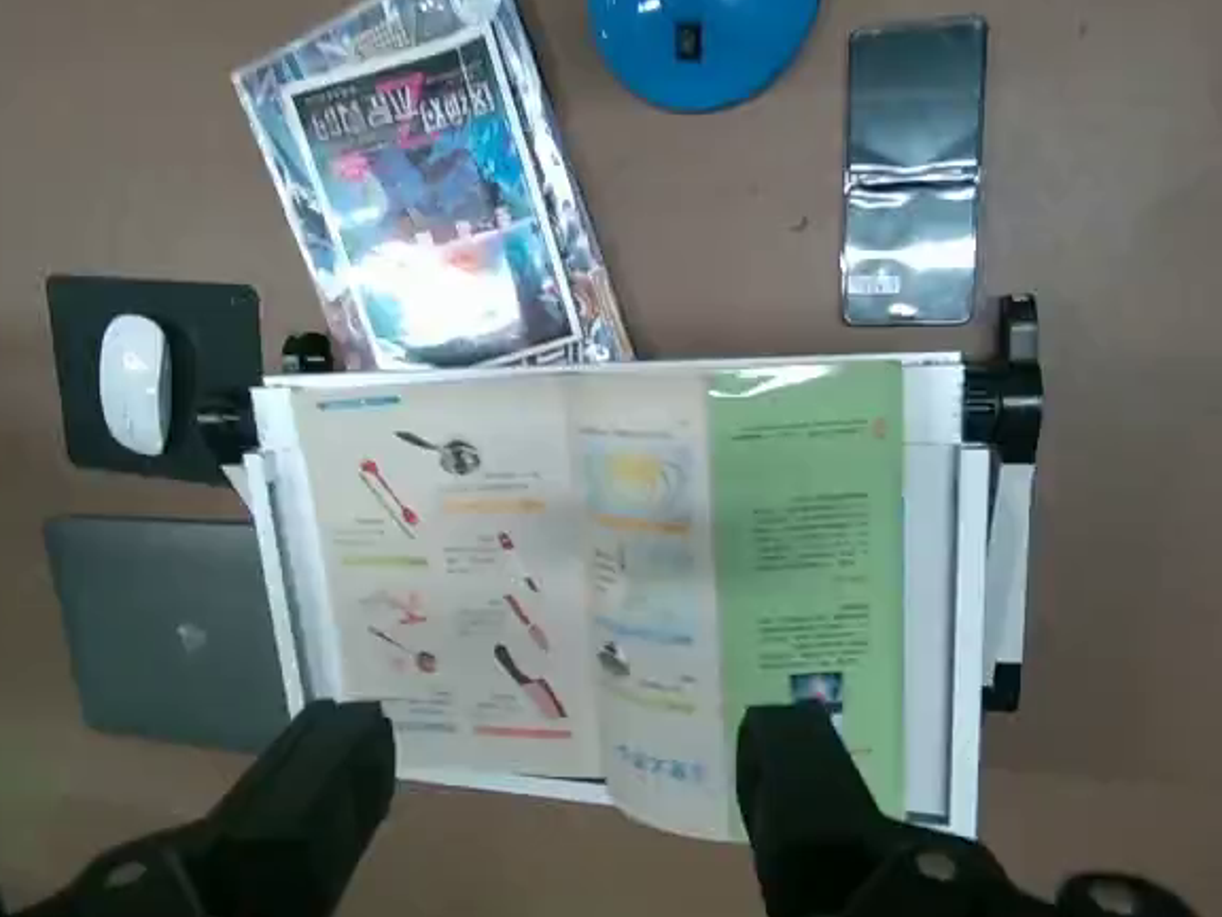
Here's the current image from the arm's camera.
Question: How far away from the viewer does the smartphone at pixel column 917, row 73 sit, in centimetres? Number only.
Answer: 46.1

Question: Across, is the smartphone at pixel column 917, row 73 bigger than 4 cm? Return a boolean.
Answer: true

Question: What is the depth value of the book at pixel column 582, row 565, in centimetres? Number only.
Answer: 44.9

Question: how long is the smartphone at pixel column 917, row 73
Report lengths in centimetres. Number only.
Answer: 16.6

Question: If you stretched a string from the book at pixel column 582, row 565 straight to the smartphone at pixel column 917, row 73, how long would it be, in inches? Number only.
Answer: 13.2

